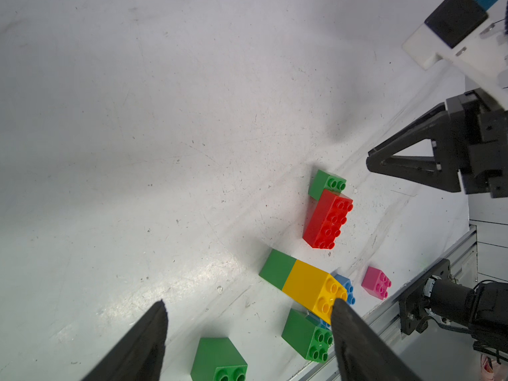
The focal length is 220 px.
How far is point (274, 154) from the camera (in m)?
0.25
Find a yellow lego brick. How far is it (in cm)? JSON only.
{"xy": [312, 287], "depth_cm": 18.9}
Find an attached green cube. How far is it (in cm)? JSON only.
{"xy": [279, 265], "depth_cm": 22.8}
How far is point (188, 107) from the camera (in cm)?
20.0
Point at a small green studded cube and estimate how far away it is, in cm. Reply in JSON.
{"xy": [325, 182], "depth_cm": 26.6}
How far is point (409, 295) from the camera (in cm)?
39.6
